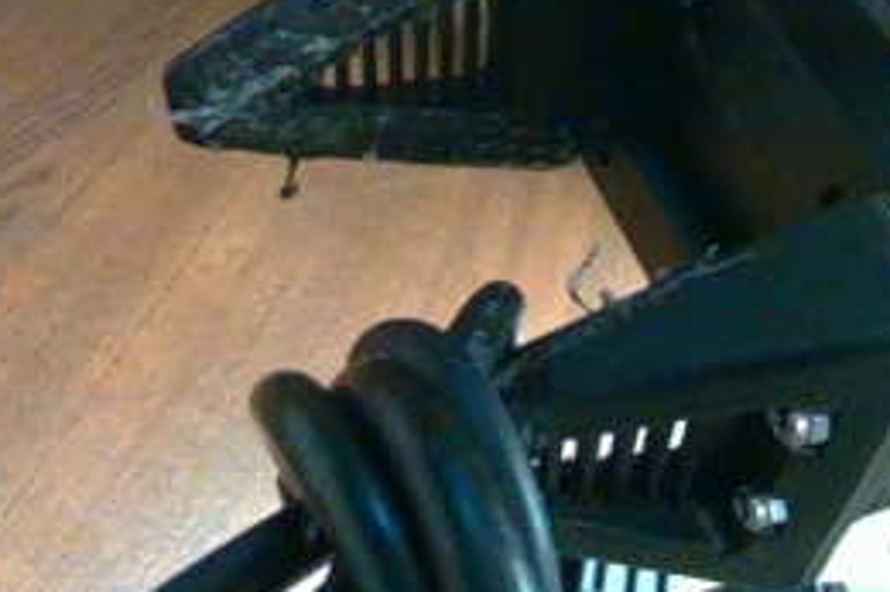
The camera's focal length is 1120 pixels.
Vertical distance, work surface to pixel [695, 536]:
316 mm.
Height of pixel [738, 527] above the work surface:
320 mm.
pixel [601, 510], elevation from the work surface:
311 mm.
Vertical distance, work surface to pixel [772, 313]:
353 mm.
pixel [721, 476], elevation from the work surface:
324 mm.
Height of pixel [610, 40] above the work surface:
329 mm.
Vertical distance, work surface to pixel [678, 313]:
345 mm.
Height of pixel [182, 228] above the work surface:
0 mm.
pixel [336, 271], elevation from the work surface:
0 mm.
